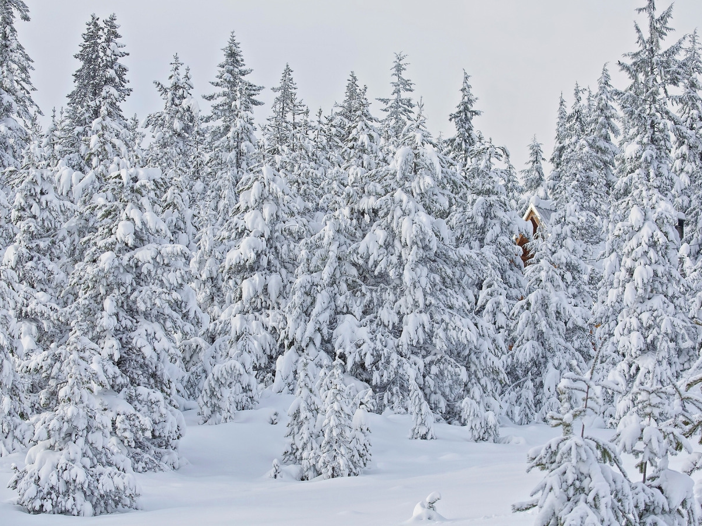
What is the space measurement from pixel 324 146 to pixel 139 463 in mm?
30043

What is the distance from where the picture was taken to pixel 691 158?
33859 mm

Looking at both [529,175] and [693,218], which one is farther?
[529,175]

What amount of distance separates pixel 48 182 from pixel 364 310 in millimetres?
11967

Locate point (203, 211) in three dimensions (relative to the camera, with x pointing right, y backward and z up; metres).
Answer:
(-7.50, -30.93, 2.61)

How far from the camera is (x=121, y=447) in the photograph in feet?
44.9

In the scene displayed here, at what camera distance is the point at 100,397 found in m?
14.6

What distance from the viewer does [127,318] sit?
15771mm

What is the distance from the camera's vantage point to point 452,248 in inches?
914

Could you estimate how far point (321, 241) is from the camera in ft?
73.8

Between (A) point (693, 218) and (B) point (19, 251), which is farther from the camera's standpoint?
(A) point (693, 218)

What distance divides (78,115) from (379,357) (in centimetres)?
1502

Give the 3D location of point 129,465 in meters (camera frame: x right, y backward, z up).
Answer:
(-4.37, -12.01, -4.01)

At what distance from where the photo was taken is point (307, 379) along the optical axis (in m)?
15.7

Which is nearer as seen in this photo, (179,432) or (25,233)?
(179,432)

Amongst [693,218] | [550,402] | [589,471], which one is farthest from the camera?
[693,218]

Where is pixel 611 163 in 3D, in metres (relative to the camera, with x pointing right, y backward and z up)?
(20.17, -46.35, 7.74)

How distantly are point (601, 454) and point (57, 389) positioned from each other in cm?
1191

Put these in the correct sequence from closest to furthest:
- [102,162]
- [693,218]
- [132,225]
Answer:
[132,225] → [102,162] → [693,218]

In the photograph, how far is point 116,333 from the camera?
51.9 ft

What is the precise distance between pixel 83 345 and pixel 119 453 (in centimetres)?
231

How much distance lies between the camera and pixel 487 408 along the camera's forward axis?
22.4 metres

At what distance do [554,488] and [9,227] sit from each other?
2077 cm
